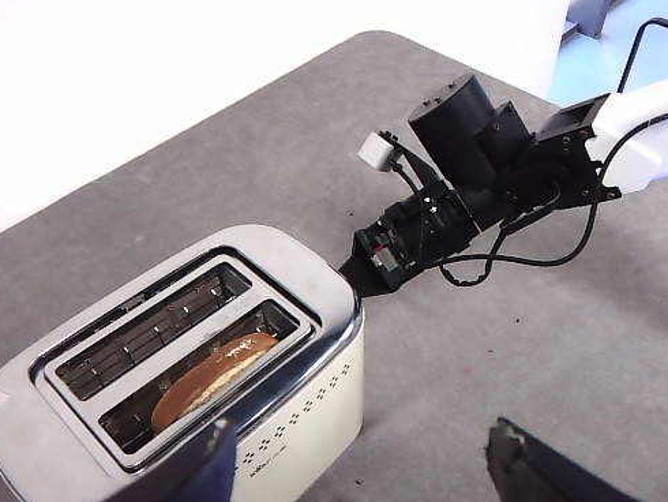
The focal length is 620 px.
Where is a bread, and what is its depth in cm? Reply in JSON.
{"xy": [207, 377], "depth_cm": 40.7}
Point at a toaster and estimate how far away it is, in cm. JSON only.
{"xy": [64, 411], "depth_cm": 39.1}
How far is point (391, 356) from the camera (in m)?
0.64
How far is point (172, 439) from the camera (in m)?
0.38
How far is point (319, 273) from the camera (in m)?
0.46
